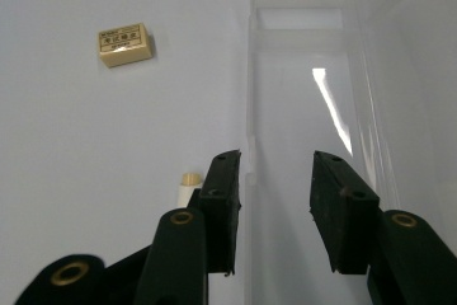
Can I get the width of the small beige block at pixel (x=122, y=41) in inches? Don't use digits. one inch
